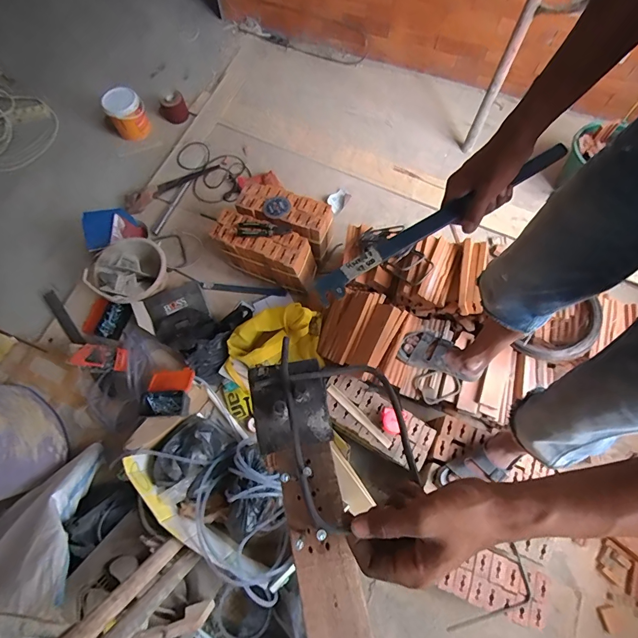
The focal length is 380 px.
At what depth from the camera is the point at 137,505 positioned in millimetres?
1162

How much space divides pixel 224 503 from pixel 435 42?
2082mm

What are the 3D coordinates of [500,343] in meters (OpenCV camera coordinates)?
(0.467, 0.062, 0.979)

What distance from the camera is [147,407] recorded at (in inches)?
46.24

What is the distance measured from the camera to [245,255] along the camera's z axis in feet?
4.36

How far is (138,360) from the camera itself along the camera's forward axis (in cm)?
137.6

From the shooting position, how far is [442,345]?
1.14 metres

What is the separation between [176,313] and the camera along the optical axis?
1374 mm

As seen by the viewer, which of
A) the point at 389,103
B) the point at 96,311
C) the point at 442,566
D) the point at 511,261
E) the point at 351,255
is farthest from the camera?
the point at 389,103

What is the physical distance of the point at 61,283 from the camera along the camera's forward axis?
5.567ft

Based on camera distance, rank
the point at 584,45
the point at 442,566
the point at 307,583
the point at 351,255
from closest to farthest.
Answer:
the point at 442,566 < the point at 307,583 < the point at 584,45 < the point at 351,255

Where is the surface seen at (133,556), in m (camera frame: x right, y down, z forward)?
(-0.537, 0.686, 1.098)

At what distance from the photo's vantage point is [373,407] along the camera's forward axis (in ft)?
3.64

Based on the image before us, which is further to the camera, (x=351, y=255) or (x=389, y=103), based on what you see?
(x=389, y=103)

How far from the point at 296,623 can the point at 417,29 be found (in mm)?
2225

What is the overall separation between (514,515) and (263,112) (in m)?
1.98

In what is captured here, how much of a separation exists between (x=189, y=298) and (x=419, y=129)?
1.30 metres

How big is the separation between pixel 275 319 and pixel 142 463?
59.2 cm

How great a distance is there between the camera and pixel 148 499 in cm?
104.5

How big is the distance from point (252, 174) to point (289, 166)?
166 millimetres

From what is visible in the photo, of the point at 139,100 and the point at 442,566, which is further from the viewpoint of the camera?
the point at 139,100

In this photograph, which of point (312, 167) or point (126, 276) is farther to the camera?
point (312, 167)

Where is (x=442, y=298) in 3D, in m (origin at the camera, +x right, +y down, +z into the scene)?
(0.366, -0.062, 1.130)
